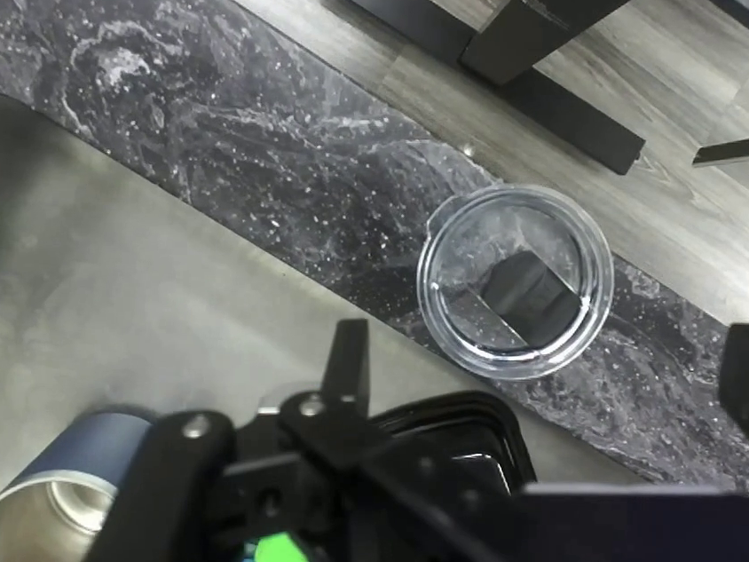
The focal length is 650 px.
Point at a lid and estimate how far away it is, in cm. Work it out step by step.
Position in the image: (513, 267)
Edge pixels: (417, 282), (613, 282)
Apparent size = 613 - 417 = 196 px
True size ≈ 8.8 cm
Distance from the camera = focal length · true size / apparent size = 650 · 8.8 / 196 = 29.2 cm
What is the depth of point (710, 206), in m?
1.192
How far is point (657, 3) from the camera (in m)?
1.149
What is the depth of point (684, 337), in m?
0.320
